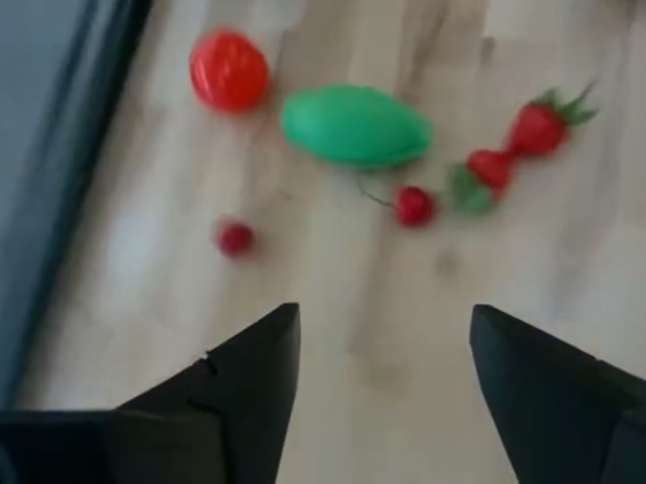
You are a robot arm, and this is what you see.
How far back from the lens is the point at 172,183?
33cm

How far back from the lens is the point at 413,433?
25cm

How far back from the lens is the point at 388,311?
27cm

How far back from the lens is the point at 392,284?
27cm

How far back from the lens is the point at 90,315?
33cm

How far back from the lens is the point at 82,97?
36cm

